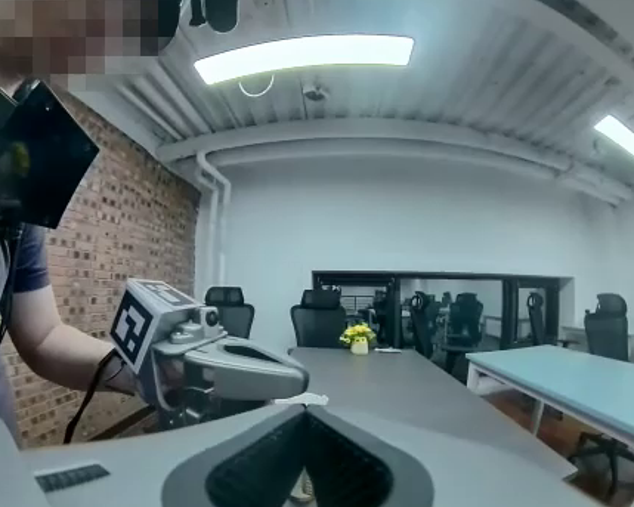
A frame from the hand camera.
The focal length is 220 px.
What depth would a depth sensor at the camera report for the spot at pixel (283, 107)?
Options: 2.05m | 1.31m
Answer:
2.05m
please estimate depth for the spot at pixel (476, 336)
Options: 0.78m | 1.32m | 3.80m | 2.24m
Answer:
2.24m
What's the distance from my viewpoint to the brick wall @ (114, 254)?
Options: 0.65m | 1.27m
Answer:
1.27m
What distance separates the spot at pixel (234, 367) from the brick wall @ (114, 254)?
Options: 5.62m | 3.17m | 1.79m | 1.01m
Answer:
1.79m
Taking 1.7m as the threshold, is the spot at pixel (382, 160) beyond it from the camera?
Options: Yes | No
Answer:
Yes
